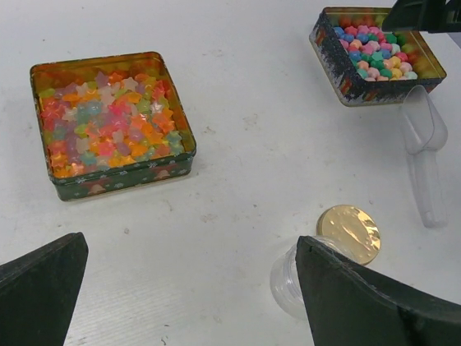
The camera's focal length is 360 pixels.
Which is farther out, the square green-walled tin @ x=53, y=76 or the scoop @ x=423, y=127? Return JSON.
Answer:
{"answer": "scoop"}
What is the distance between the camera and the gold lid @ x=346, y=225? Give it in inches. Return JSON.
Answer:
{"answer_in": 18.2}
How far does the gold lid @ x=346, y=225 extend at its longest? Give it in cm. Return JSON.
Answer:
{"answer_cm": 8.3}
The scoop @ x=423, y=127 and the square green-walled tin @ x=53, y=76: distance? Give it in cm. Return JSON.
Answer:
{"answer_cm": 53.4}
